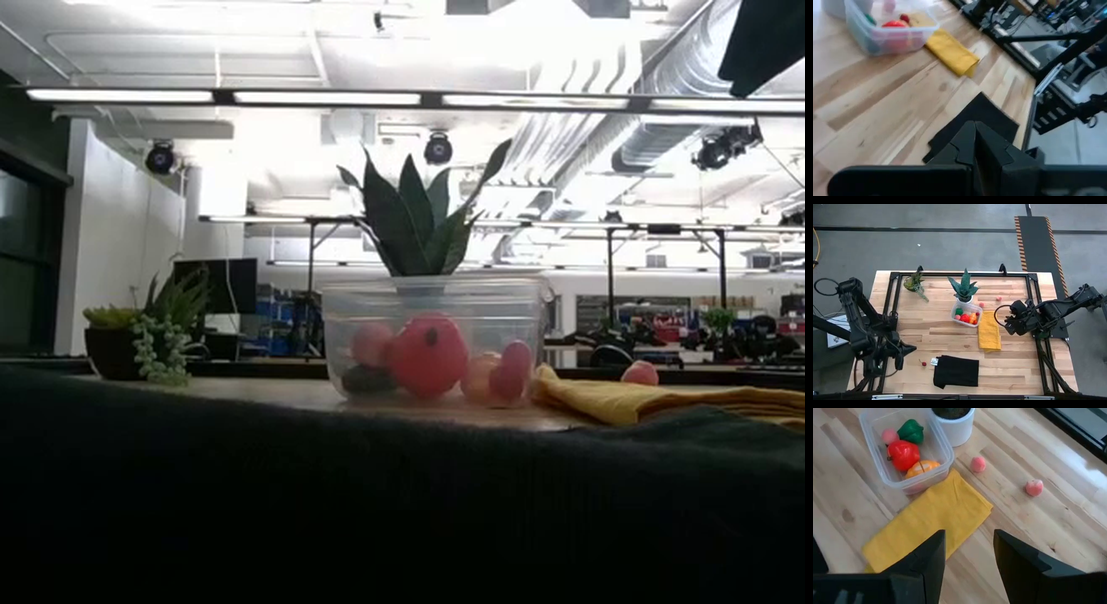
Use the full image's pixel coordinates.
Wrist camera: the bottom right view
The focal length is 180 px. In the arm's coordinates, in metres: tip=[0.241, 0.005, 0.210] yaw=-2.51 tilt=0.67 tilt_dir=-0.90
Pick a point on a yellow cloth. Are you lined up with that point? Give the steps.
Yellow cloth: at (930, 523)
Where the gripper would land if it went straight down: (965, 553)
Gap right in the picture ≈ -0.065 m
Gap up in the picture ≈ 0.054 m
Picture right, in the arm's axes = (cos(yaw), sin(yaw)) = (cos(-2.51), sin(-2.51)) = (-0.807, -0.590)
Picture up, in the arm's axes = (-sin(yaw), cos(yaw)) = (0.590, -0.807)
Move = gap right * picture right + gap up * picture up = -0.065 * (-0.807, -0.590) + 0.054 * (0.590, -0.807) = (0.084, -0.005) m
Goal = tip + move = (0.241, 0.005) + (0.084, -0.005) = (0.325, 0.000) m
Distance to move = sqrt(0.084^2 + (-0.005)^2) = 0.084 m
Lined up (within 0.02 m)? 0.084 >= 0.02, so no
